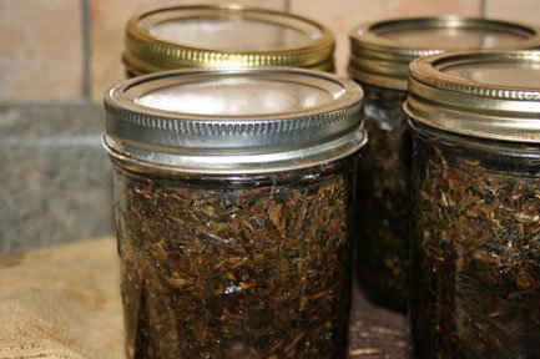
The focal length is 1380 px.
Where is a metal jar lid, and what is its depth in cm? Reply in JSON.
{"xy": [233, 120], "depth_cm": 46.8}
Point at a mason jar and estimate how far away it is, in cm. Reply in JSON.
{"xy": [394, 138], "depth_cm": 57.5}
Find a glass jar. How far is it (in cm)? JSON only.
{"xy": [237, 233], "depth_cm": 47.7}
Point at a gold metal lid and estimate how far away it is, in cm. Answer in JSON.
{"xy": [432, 39], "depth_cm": 61.3}
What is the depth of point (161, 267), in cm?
48.8
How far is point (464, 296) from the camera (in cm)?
50.6
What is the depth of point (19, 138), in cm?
66.1
